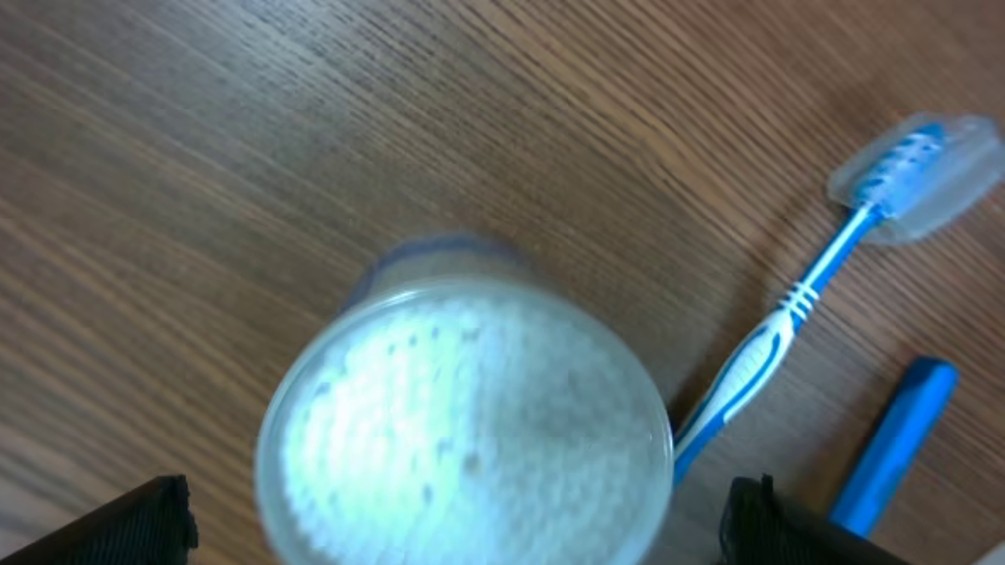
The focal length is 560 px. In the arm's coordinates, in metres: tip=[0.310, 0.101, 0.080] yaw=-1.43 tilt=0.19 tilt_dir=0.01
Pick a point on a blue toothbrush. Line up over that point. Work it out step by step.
Blue toothbrush: at (886, 188)
Going straight down, the gripper lands at: (451, 336)
Offset right in the picture ≈ 0.125 m
Offset up in the picture ≈ 0.051 m
Picture right, in the arm's axes = (cos(yaw), sin(yaw)) = (cos(-1.43), sin(-1.43)) = (0.140, -0.990)
Picture up, in the arm's axes = (-sin(yaw), cos(yaw)) = (0.990, 0.140)
Move = offset right · picture right + offset up · picture up = 0.125 · (0.140, -0.990) + 0.051 · (0.990, 0.140) = (0.068, -0.117) m
New position = tip + move = (0.310, 0.101) + (0.068, -0.117) = (0.378, -0.016) m
Distance to move = √(0.068² + (-0.117)²) = 0.135 m
Already lined up (within 0.02 m)? 0.135 ≥ 0.02, so no
